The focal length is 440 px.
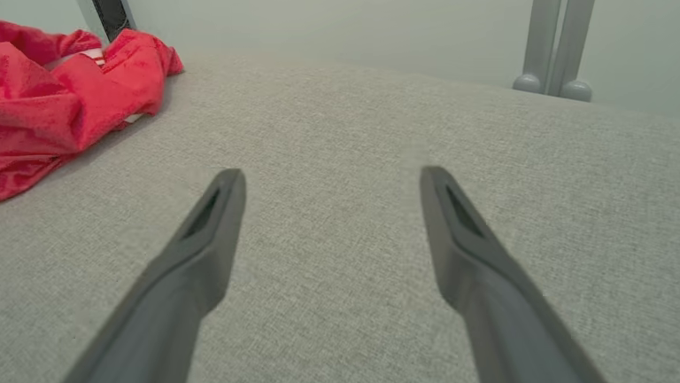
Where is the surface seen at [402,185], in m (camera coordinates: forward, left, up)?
(0.289, -0.041, 0.004)

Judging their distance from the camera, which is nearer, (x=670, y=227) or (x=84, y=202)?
(x=670, y=227)

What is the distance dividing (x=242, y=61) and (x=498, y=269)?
48.3 centimetres

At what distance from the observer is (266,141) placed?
34.7 cm

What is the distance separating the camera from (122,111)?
37.0 cm

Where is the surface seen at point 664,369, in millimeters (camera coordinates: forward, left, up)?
(189, -132, -72)

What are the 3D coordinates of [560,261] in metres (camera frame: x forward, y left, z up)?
(0.233, -0.113, -0.035)

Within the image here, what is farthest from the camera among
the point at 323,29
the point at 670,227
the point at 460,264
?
the point at 323,29

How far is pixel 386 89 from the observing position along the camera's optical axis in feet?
1.35

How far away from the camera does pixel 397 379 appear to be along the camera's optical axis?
0.20 m

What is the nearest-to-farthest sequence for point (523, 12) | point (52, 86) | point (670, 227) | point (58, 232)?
point (670, 227) → point (58, 232) → point (52, 86) → point (523, 12)

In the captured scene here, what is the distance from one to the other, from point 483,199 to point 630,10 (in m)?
0.47

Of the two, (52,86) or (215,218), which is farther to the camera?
(52,86)

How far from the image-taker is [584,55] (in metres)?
0.61

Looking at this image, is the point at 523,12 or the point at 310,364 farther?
the point at 523,12

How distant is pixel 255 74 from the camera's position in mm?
467

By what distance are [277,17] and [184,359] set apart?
0.86 meters

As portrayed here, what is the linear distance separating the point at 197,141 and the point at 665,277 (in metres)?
0.32

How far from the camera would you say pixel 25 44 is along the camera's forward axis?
0.38 metres

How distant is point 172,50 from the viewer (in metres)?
0.48

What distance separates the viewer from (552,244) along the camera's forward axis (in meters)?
0.24

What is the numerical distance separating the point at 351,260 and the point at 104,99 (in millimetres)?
271

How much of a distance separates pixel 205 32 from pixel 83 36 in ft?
1.86
